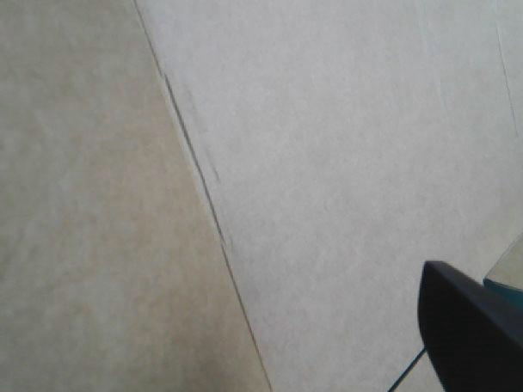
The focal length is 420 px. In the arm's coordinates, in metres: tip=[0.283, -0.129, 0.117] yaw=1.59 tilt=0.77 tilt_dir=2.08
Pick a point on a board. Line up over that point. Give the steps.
Board: pixel (327, 155)
Going straight down, the gripper lands at: (192, 271)
Error right in the image ≈ 0.076 m
Error up in the image ≈ 0.043 m
Image right, in the arm's axes = (cos(yaw), sin(yaw)) = (cos(1.59), sin(1.59)) = (-0.019, 1.000)
Image up, in the arm's axes = (-sin(yaw), cos(yaw)) = (-1.000, -0.019)
Move = error right × image right + error up × image up = 0.076 × (-0.019, 1.000) + 0.043 × (-1.000, -0.019) = (-0.044, 0.075) m
New position = tip + move = (0.283, -0.129) + (-0.044, 0.075) = (0.239, -0.054) m
Distance to move = √((-0.044)² + 0.075²) = 0.087 m
Already lined up (within 0.02 m)? 0.087 ≥ 0.02, so no
